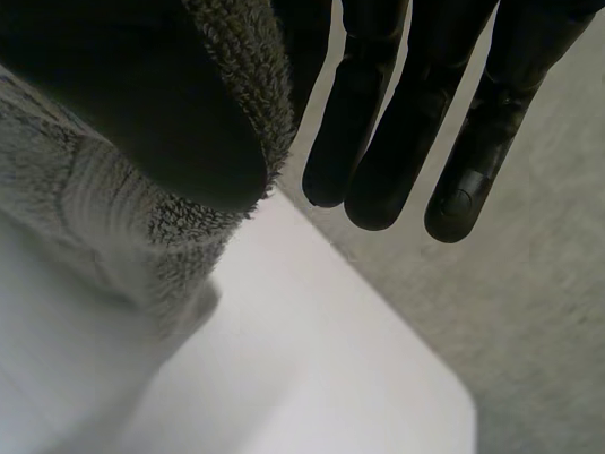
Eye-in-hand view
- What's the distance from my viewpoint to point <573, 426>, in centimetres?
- Roughly 68.1 cm from the viewpoint.
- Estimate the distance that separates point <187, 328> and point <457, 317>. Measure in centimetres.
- Somewhere around 48.0 cm.
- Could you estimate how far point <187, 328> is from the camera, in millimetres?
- About 400 mm.
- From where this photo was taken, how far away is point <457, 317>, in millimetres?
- Depth: 717 mm.
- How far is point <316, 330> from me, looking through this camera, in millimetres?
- Estimated at 539 mm.
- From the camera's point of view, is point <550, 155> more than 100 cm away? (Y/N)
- N
